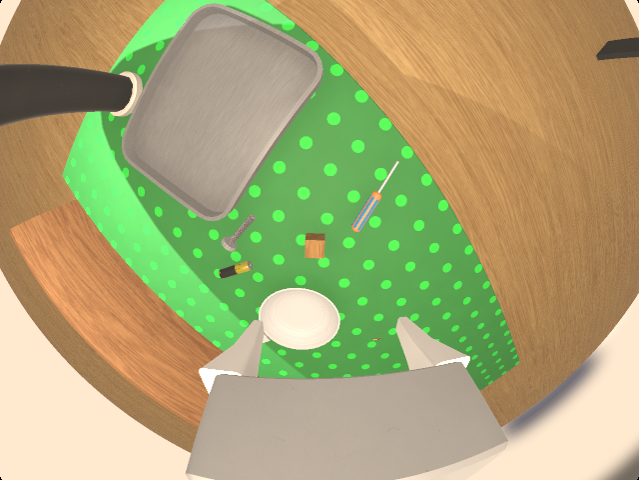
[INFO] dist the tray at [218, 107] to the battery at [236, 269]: 283 mm
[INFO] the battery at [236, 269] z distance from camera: 429 mm
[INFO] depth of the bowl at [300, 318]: 484 mm
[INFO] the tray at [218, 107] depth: 338 mm
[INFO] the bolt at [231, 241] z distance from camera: 407 mm
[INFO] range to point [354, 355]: 531 mm
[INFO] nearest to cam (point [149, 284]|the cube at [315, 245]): the cube at [315, 245]
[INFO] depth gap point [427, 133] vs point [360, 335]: 499 mm
